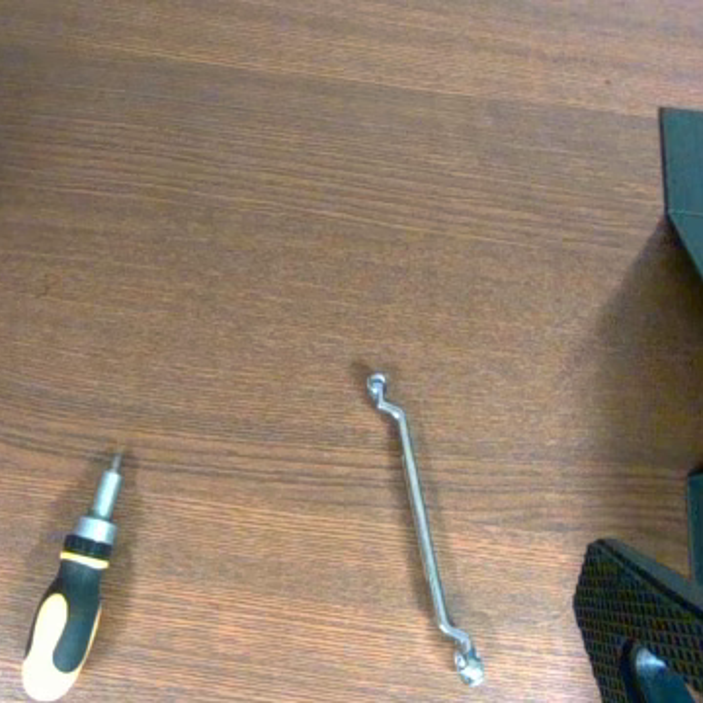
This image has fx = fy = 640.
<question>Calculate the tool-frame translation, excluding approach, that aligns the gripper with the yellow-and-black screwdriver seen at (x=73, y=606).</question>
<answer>Left: 100 millimeters, then down: 170 millimeters.</answer>
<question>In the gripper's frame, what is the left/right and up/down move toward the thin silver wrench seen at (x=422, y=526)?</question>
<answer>Right: 74 millimeters, then down: 158 millimeters.</answer>
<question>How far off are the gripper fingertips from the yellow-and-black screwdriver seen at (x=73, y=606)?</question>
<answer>246 millimeters.</answer>
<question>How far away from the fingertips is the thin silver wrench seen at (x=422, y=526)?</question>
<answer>258 millimeters.</answer>
